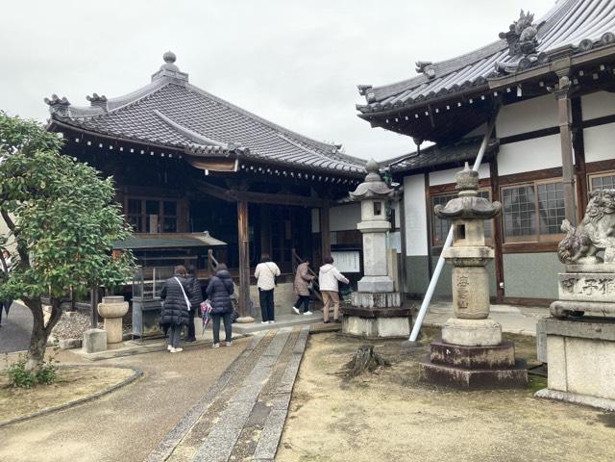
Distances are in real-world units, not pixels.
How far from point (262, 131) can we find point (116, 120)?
231 inches

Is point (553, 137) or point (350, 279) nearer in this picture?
point (553, 137)

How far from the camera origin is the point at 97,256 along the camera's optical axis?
654 centimetres

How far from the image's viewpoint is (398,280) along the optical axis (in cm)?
1295

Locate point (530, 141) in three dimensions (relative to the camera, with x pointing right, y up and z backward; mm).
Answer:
(5233, 2104, -10469)

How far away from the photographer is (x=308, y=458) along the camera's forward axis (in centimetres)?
392

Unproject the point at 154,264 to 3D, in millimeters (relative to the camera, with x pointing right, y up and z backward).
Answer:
(-3662, -792, -10680)

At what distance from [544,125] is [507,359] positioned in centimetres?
662

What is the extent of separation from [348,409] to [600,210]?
12.2 feet

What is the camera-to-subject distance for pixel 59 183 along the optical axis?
255 inches

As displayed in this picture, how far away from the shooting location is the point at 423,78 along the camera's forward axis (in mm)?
12148

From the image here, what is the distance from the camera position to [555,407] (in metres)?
4.95

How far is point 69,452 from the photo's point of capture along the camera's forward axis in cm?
429

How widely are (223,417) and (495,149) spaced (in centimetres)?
905

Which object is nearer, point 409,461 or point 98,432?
point 409,461

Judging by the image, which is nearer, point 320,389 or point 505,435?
point 505,435

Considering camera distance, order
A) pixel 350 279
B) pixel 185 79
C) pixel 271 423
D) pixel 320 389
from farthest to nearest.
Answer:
pixel 185 79 > pixel 350 279 > pixel 320 389 > pixel 271 423

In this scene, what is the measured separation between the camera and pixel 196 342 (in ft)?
32.2

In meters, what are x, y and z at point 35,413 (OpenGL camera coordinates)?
(-3.23, -2.16, -5.30)

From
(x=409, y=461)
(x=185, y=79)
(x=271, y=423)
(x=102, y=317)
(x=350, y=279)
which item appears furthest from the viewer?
(x=185, y=79)

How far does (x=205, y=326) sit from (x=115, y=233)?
4.39 m

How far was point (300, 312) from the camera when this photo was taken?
13.2 meters

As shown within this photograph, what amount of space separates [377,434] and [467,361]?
6.60 ft
